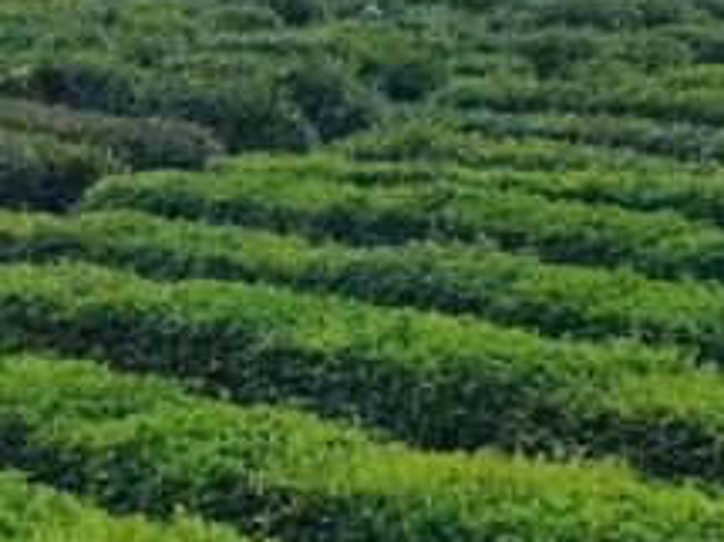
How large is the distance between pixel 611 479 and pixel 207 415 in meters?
2.18

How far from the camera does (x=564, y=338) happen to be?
9426mm

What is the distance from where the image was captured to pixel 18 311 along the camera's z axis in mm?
10202

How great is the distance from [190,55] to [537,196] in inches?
353

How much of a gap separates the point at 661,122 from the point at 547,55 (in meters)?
4.73

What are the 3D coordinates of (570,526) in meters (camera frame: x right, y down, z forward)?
(0.83, 1.02, 6.24)

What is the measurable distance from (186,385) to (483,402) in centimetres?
187

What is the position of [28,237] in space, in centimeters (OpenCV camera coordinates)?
(-266, -27, 1241)

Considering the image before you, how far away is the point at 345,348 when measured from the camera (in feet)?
29.2

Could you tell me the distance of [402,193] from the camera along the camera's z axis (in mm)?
13149

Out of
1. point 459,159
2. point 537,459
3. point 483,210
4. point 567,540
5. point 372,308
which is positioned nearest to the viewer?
point 567,540

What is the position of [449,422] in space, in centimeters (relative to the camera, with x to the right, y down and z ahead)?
(47, 81, 843)

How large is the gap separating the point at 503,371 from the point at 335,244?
4.13 metres

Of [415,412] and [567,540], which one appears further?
[415,412]

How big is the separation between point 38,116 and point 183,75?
8.13ft

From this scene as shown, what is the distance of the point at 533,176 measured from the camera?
14.1 meters

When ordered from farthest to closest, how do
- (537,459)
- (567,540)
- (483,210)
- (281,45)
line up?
(281,45) → (483,210) → (537,459) → (567,540)

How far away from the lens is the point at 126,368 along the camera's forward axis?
968 cm

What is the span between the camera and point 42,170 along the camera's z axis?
1544 centimetres

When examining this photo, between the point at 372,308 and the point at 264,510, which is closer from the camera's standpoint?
the point at 264,510

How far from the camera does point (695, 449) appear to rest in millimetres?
7610

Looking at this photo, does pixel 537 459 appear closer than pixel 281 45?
Yes

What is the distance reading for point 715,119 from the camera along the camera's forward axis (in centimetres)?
1809
